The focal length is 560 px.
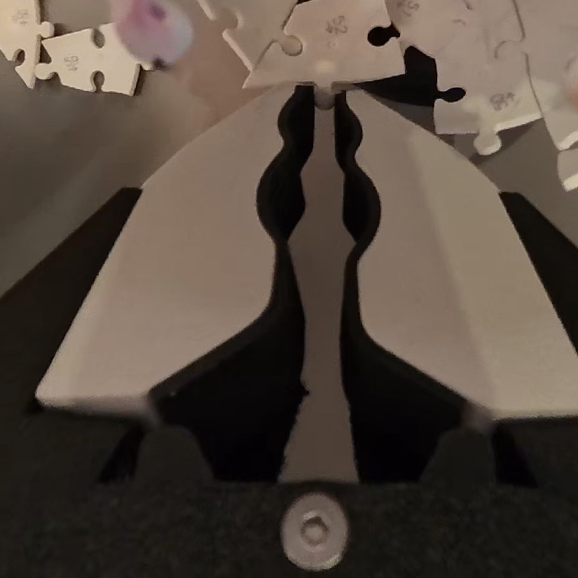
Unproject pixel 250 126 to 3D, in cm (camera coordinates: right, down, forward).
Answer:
(-0.8, -3.2, 10.5)

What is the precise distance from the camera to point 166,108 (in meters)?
0.18

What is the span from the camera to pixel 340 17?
12.8 centimetres

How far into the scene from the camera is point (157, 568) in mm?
55

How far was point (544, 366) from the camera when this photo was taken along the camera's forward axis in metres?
0.07

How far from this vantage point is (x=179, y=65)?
170mm

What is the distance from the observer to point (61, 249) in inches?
3.36

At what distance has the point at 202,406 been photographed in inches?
2.81

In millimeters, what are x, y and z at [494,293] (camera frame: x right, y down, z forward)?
(28, 0, 78)

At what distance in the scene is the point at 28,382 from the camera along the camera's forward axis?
7.1 centimetres

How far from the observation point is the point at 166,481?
63 mm

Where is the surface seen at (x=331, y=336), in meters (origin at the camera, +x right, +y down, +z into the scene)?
(0.014, 0.012, 0.187)
